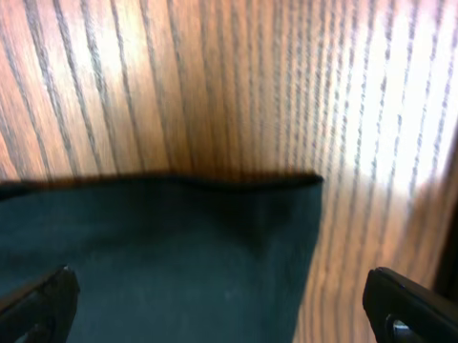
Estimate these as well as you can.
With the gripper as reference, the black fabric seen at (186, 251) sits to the left.
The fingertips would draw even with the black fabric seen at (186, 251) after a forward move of 4.8 cm.
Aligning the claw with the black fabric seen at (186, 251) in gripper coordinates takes 1.7 cm left and 2.7 cm down.
